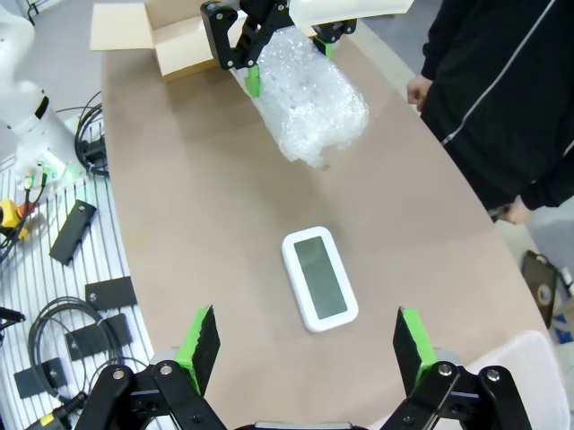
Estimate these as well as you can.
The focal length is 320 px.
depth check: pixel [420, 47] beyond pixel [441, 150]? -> Yes.
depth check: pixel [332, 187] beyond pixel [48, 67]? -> No.
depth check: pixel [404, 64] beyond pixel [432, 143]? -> Yes.
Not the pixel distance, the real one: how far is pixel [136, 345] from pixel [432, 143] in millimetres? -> 688 mm.
